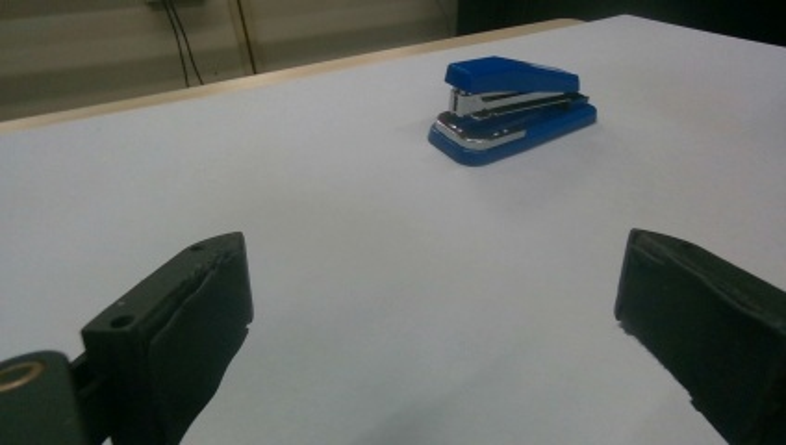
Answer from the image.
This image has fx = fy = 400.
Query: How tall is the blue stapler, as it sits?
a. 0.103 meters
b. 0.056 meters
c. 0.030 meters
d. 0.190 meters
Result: b
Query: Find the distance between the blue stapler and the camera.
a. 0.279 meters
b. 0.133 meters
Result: a
